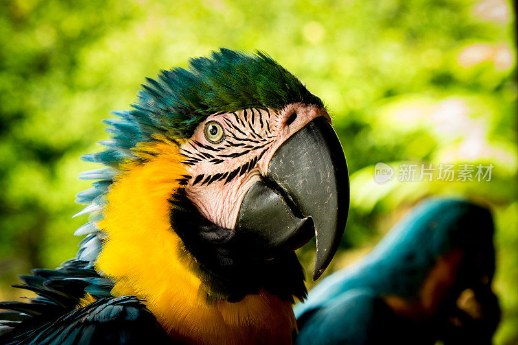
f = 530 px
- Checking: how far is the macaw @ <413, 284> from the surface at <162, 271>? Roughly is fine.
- 194 mm.
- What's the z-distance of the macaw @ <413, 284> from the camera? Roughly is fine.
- 332 mm.
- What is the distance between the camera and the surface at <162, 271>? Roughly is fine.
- 196 mm.
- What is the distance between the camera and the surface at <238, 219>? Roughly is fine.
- 201 mm.
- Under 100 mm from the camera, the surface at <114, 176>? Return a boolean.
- False
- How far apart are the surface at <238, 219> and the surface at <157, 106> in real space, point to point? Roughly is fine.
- 55 mm.
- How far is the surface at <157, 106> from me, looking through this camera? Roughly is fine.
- 209 mm.
